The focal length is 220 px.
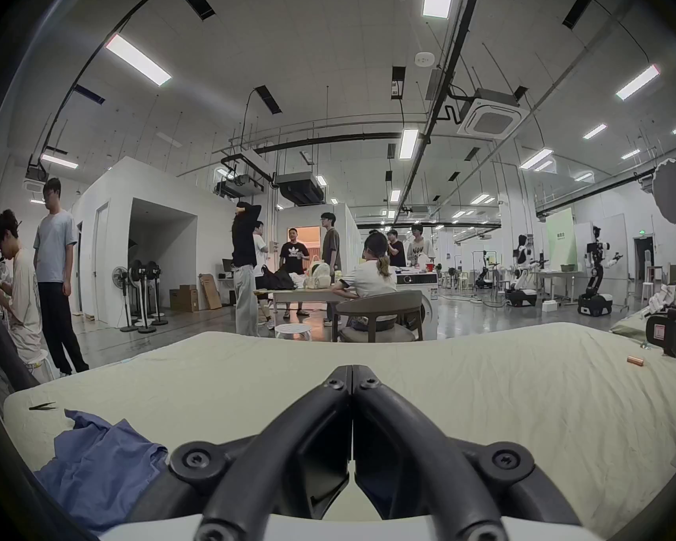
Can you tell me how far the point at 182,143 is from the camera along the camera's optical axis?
5.611m

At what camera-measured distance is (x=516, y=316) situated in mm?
3018

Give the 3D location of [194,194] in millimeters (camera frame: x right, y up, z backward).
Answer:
(-3621, 1899, -4684)

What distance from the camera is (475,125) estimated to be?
2.799 metres

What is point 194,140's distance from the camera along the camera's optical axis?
568.0 cm

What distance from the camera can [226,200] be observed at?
5972 millimetres

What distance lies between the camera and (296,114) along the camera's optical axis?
529.0cm

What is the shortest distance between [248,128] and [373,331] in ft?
23.354

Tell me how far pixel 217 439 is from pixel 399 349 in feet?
2.316

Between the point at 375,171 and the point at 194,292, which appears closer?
the point at 194,292

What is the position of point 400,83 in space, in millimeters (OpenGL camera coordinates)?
(1432, 4547, -4027)

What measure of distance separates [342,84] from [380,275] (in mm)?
5260

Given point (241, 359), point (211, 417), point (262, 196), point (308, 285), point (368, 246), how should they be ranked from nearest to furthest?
point (211, 417), point (241, 359), point (368, 246), point (308, 285), point (262, 196)

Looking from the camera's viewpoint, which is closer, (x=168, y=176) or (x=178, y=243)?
(x=168, y=176)

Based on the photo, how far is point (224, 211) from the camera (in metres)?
5.886

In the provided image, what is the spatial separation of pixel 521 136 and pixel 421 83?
13.842ft

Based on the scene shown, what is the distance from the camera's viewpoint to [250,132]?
587.2cm
